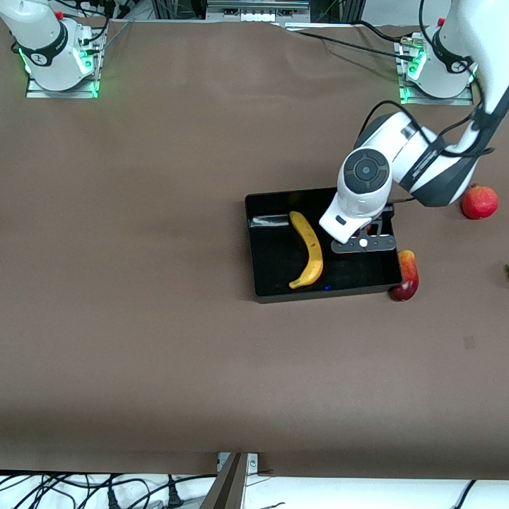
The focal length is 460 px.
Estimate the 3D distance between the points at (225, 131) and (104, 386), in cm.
69.7
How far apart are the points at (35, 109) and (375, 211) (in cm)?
96.3
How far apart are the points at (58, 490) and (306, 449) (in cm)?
52.1
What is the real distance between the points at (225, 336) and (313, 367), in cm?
21.0
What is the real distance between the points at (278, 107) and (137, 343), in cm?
70.7
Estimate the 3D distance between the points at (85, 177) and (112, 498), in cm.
74.9
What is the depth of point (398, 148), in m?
0.715
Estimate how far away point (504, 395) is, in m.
1.008
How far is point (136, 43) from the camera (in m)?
1.316
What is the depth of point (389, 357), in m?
1.033
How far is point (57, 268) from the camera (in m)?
1.102
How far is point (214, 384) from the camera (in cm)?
101.7
